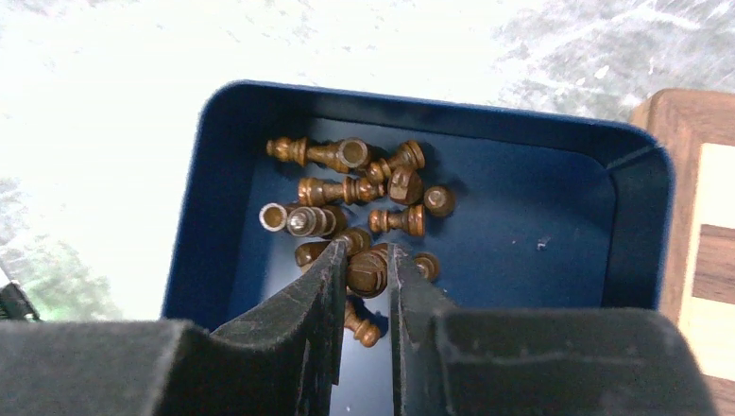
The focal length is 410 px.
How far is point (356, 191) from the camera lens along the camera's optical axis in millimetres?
201

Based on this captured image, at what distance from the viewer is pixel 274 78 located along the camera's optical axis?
0.761 feet

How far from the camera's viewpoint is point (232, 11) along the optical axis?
9.47 inches

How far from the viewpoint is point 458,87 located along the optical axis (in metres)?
0.21

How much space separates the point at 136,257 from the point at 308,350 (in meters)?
0.21

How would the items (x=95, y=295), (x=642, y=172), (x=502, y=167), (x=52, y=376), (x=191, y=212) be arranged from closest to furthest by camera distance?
(x=52, y=376) → (x=642, y=172) → (x=191, y=212) → (x=502, y=167) → (x=95, y=295)

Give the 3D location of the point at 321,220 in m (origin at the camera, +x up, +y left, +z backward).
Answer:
(-0.006, 0.020, -0.183)

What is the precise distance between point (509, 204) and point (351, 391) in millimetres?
123

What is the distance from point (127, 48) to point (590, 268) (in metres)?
0.29

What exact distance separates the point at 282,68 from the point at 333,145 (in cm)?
6.4

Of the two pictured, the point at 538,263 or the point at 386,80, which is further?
the point at 386,80

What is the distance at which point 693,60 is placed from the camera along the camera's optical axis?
0.18 metres

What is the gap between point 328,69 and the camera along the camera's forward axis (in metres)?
0.23

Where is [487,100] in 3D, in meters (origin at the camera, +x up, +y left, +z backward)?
(0.055, -0.061, -0.205)

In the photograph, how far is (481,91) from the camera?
206 millimetres

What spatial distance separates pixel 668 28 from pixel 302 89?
0.581ft

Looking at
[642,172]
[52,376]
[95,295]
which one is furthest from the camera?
[95,295]

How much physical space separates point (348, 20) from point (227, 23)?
73 mm

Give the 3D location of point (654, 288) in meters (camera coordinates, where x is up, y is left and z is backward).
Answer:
(-0.027, -0.097, -0.134)

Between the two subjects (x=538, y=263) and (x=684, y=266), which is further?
(x=538, y=263)

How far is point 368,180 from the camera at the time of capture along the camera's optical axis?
0.20 metres

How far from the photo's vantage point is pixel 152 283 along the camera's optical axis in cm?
24.0

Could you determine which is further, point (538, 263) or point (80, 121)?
point (80, 121)
